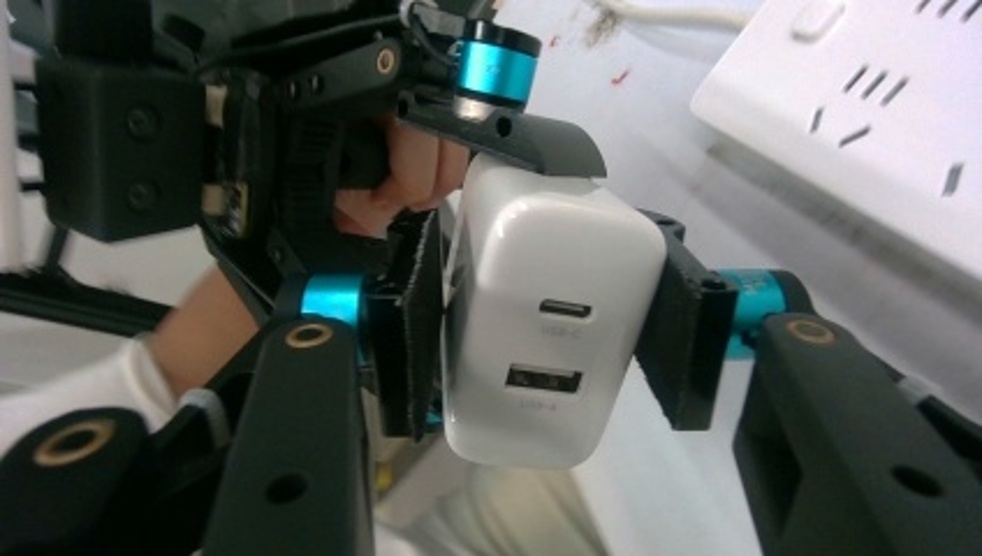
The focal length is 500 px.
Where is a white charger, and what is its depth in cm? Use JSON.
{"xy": [557, 251], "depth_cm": 8.7}
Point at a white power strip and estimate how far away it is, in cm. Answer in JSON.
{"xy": [839, 86], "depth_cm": 14.8}
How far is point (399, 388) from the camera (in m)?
0.087
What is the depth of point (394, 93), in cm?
12.2
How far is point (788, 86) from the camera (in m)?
0.162
